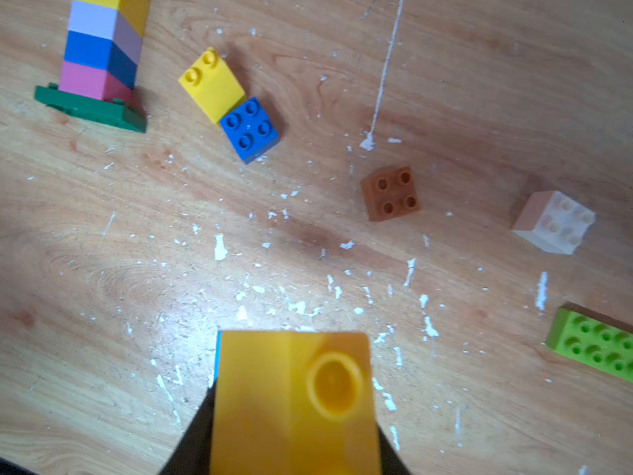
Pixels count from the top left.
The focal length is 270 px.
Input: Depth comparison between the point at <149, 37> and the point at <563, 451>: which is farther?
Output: point at <563, 451>
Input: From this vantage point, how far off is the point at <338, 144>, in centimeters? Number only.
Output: 21.5
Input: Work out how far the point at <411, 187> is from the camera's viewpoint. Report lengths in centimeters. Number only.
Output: 20.1
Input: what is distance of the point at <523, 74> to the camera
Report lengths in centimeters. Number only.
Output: 22.6
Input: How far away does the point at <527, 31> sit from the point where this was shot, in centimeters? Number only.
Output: 22.4
